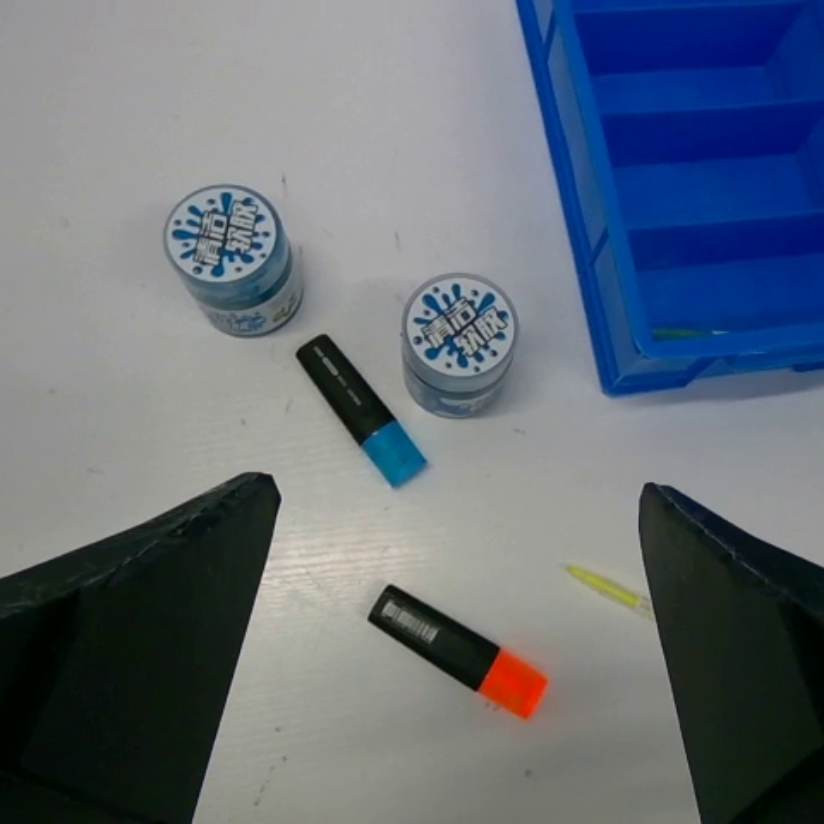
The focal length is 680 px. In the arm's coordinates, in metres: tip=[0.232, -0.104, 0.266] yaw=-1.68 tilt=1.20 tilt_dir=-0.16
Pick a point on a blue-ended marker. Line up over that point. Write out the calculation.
Blue-ended marker: pixel (361, 411)
Spot straight below the gripper: (419, 582)
Gap right in the image ≈ -0.039 m
Gap up in the image ≈ 0.097 m
Image right, in the arm's axes = (cos(yaw), sin(yaw)) = (cos(-1.68), sin(-1.68)) = (-0.109, -0.994)
Image up, in the arm's axes = (-sin(yaw), cos(yaw)) = (0.994, -0.109)
Move = gap right * image right + gap up * image up = -0.039 * (-0.109, -0.994) + 0.097 * (0.994, -0.109) = (0.101, 0.028) m
Target = tip + move = (0.232, -0.104) + (0.101, 0.028) = (0.333, -0.076) m
Length of the move = sqrt(0.101^2 + 0.028^2) = 0.105 m
Lined up before moving (within 0.02 m)? 0.105 >= 0.02, so no
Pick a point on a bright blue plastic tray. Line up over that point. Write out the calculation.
Bright blue plastic tray: pixel (776, 193)
Spot straight below the gripper: (419, 582)
Gap right in the image ≈ 0.247 m
Gap up in the image ≈ 0.278 m
Image right, in the arm's axes = (cos(yaw), sin(yaw)) = (cos(-1.68), sin(-1.68)) = (-0.109, -0.994)
Image up, in the arm's axes = (-sin(yaw), cos(yaw)) = (0.994, -0.109)
Move = gap right * image right + gap up * image up = 0.247 * (-0.109, -0.994) + 0.278 * (0.994, -0.109) = (0.249, -0.276) m
Target = tip + move = (0.232, -0.104) + (0.249, -0.276) = (0.481, -0.380) m
Length of the move = sqrt(0.249^2 + (-0.276)^2) = 0.372 m
Lined up before moving (within 0.02 m)? 0.372 >= 0.02, so no
